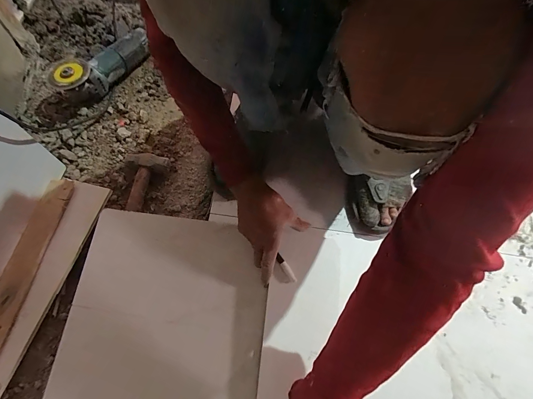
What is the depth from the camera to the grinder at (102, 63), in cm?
67.9
